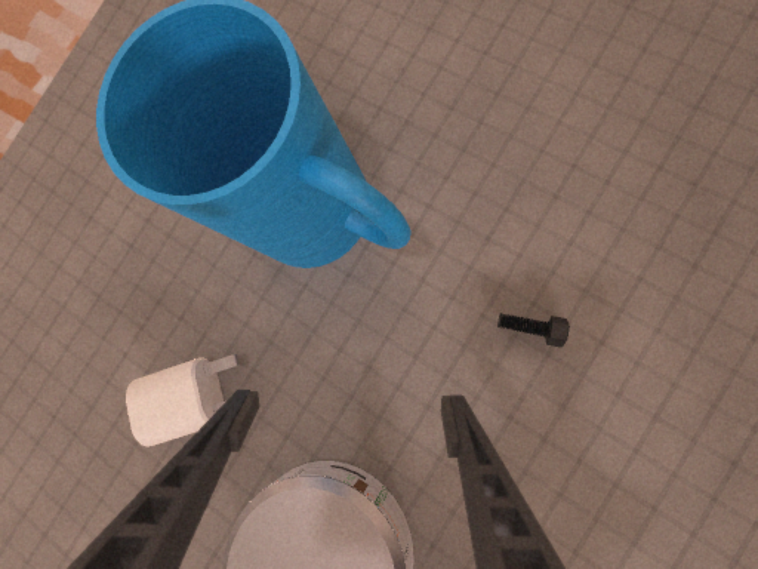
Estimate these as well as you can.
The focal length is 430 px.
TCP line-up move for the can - 19 mm left, then 97 mm down
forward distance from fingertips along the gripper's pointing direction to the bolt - 95 mm
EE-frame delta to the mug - 71 mm left, then 66 mm up, then 116 mm forward
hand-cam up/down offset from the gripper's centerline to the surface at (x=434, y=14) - 125 mm up
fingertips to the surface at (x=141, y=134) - 84 mm left, then 63 mm up, then 74 mm forward
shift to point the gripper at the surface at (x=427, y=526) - 30 mm right, then 120 mm down
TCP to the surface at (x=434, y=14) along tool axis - 198 mm
